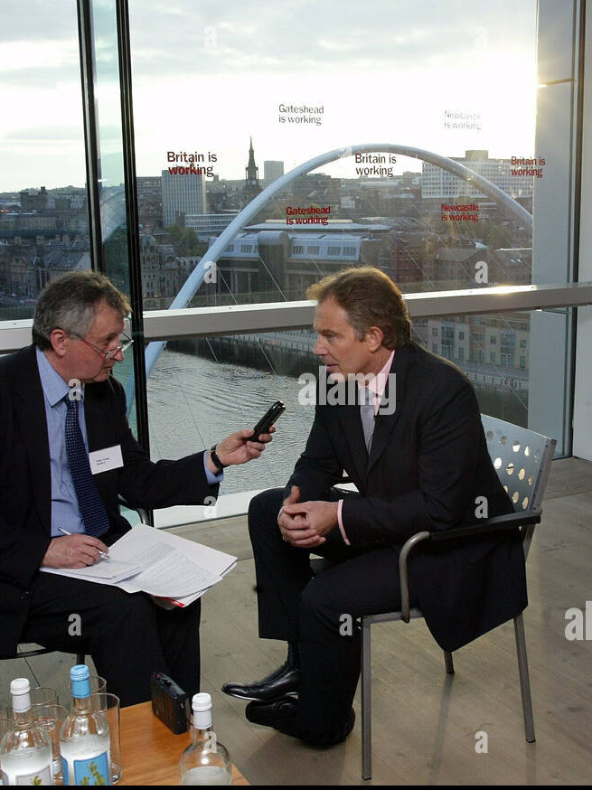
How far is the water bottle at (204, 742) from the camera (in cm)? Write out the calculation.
Endpoints: (205, 692), (205, 785)
Actual size ≈ 15.1 cm
Size in the image = 785 - 692 = 93 px
Focal length ≈ 1000 px
Depth = focal length · actual size / size in the image = 1000 · 15.1 / 93 = 162.4 cm
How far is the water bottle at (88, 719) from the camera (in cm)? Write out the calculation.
Endpoints: (83, 664), (86, 785)
Actual size ≈ 19.9 cm
Size in the image = √((86 - 83)² + (785 - 664)²) = 121 px
Depth = focal length · actual size / size in the image = 1000 · 19.9 / 121 = 164.5 cm
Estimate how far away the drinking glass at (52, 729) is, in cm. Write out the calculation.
Endpoints: (40, 705), (63, 784)
Actual size ≈ 14.4 cm
Size in the image = √((63 - 40)² + (784 - 705)²) = 82 px
Depth = focal length · actual size / size in the image = 1000 · 14.4 / 82 = 175.6 cm
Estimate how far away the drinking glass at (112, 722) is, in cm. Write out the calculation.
Endpoints: (96, 691), (118, 783)
Actual size ≈ 16.2 cm
Size in the image = √((118 - 96)² + (783 - 691)²) = 95 px
Depth = focal length · actual size / size in the image = 1000 · 16.2 / 95 = 170.5 cm
